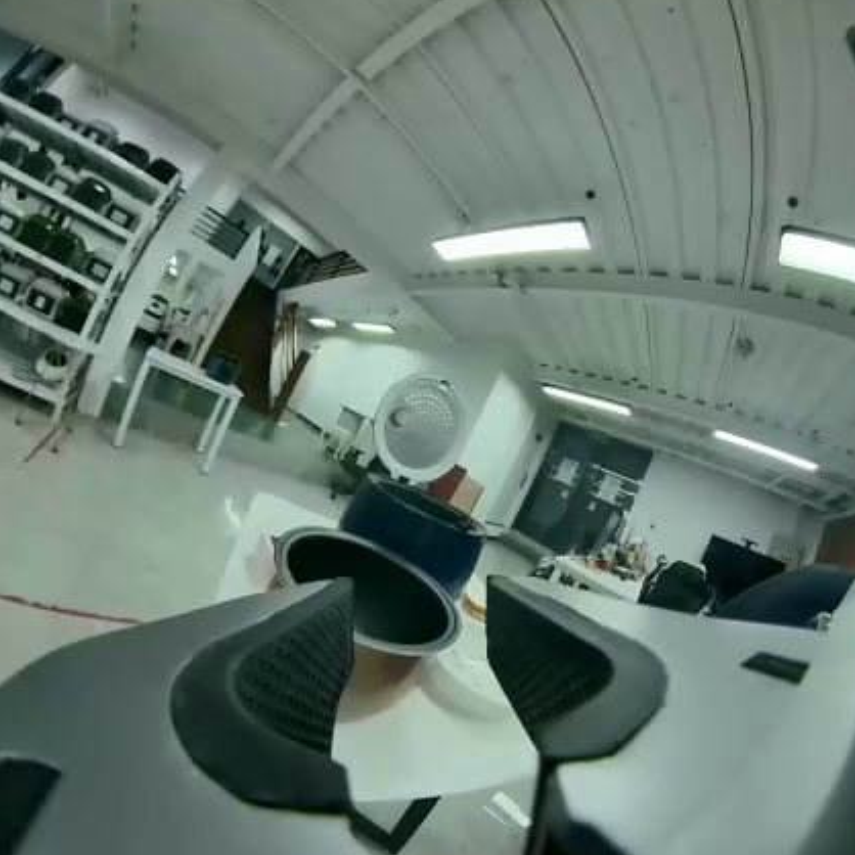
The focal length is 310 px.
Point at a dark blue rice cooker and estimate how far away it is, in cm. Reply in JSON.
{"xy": [412, 524], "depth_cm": 49.1}
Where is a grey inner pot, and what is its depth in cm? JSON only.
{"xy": [371, 598], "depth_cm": 41.0}
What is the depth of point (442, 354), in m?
4.539
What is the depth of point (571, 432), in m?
4.864
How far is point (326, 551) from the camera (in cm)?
39.7
